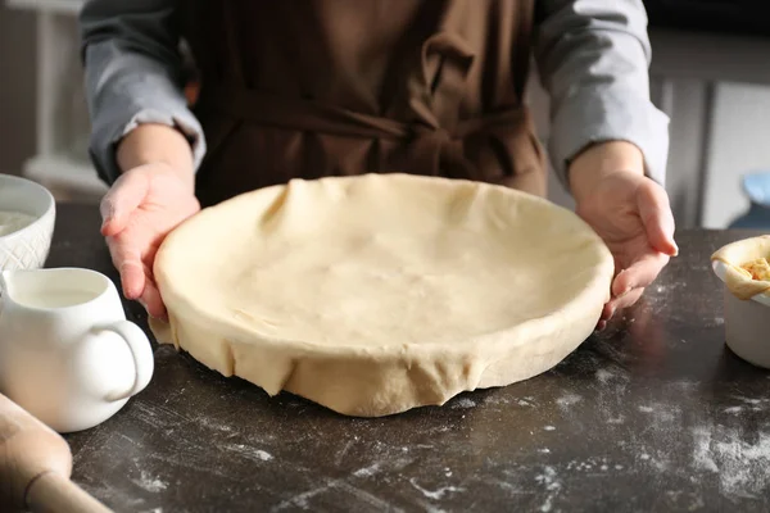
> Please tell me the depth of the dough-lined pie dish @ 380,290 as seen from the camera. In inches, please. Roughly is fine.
39 inches
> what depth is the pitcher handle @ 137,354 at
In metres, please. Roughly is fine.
0.86 metres
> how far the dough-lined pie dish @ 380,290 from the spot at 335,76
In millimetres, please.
246 millimetres
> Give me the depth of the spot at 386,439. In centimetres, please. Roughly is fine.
88 centimetres
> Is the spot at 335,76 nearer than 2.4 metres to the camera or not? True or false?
true
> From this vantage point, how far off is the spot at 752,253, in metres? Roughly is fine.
0.99 metres
